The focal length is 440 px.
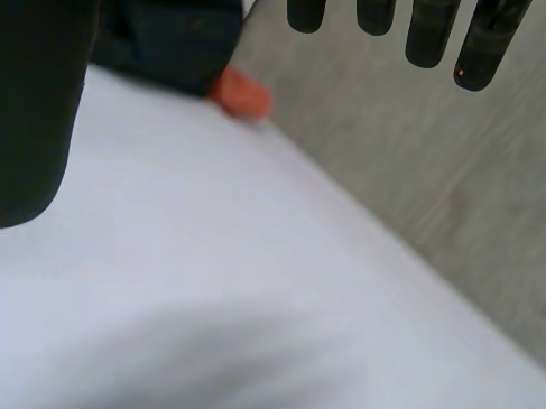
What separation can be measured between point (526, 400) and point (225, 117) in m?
0.577

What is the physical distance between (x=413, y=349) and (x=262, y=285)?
0.551ft

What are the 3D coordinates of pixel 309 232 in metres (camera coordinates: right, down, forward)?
(0.044, 0.033, 0.522)

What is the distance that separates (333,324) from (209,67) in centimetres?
44.9

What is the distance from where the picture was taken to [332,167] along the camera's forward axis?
0.785m

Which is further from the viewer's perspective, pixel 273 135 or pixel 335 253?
pixel 273 135

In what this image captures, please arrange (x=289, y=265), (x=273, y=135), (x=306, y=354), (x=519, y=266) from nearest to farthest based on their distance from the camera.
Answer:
(x=306, y=354), (x=289, y=265), (x=519, y=266), (x=273, y=135)

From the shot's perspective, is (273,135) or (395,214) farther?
(273,135)

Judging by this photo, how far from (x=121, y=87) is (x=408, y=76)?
44.4cm

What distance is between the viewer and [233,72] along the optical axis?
0.748m

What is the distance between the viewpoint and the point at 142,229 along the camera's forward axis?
32.6 cm

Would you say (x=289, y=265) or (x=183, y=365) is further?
(x=289, y=265)

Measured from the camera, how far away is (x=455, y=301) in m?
0.636

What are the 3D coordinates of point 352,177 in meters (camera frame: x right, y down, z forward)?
(0.138, -0.047, 0.760)

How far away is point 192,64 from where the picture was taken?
64.0 centimetres

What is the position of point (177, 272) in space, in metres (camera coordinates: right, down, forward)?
(-0.065, 0.047, 0.308)

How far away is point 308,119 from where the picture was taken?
82.5cm

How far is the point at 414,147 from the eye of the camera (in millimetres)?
695

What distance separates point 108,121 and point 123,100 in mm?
87

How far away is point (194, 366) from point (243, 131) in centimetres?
54.5

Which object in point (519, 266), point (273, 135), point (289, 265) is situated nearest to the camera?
point (289, 265)

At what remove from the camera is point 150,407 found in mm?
209

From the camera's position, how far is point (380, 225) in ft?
2.370
